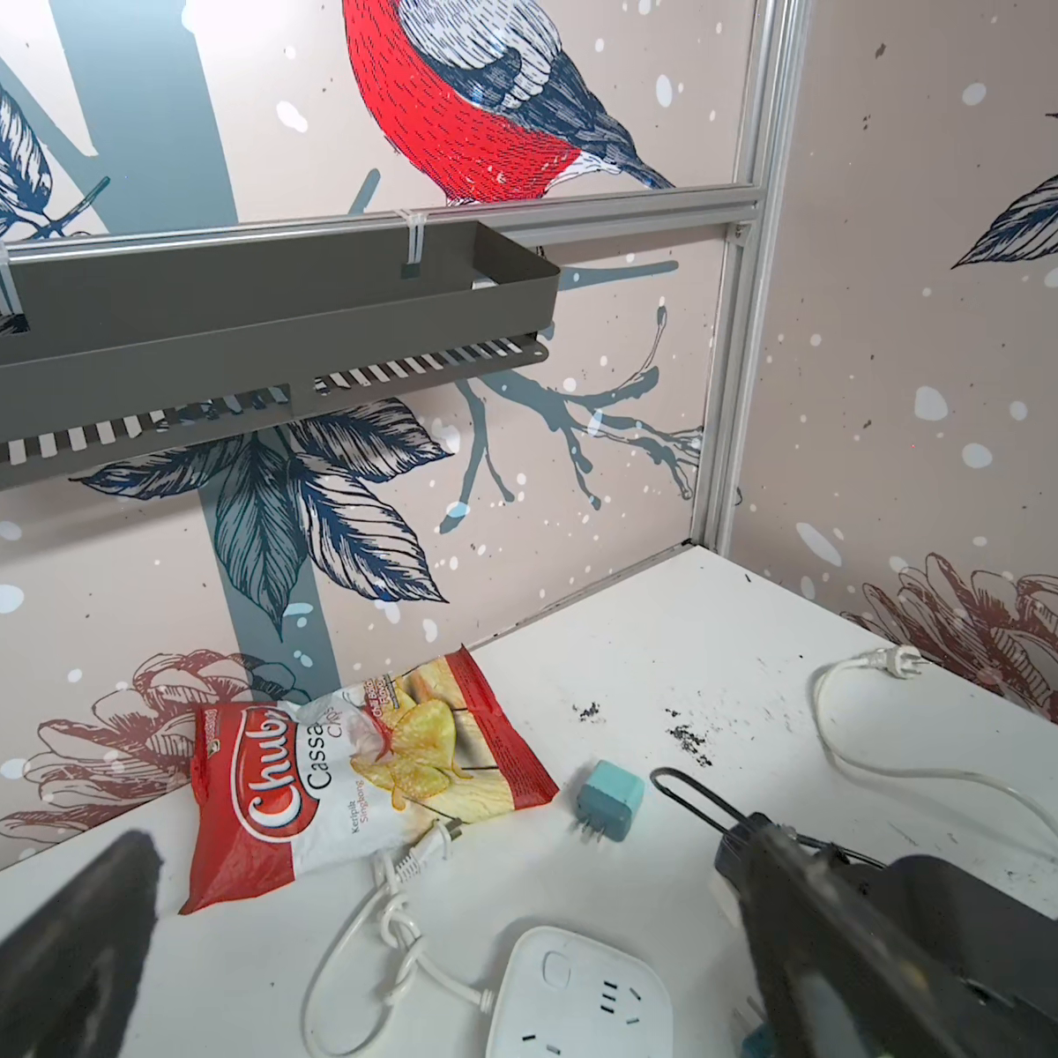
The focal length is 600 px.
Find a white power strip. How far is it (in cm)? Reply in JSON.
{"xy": [582, 1001], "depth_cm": 35.0}
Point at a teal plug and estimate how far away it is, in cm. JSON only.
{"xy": [611, 795], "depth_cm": 47.0}
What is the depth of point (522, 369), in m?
0.640
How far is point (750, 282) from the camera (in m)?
0.717
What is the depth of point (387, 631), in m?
0.651
